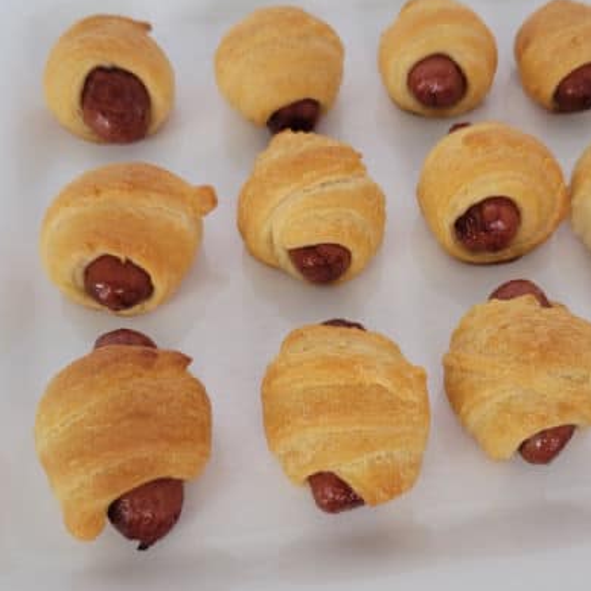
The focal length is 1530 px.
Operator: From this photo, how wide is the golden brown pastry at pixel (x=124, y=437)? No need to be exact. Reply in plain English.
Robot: In reality, the golden brown pastry at pixel (x=124, y=437) is 4 cm wide.
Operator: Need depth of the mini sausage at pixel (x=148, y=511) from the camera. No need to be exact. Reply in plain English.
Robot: Measured from the camera, the mini sausage at pixel (x=148, y=511) is 33 cm away.
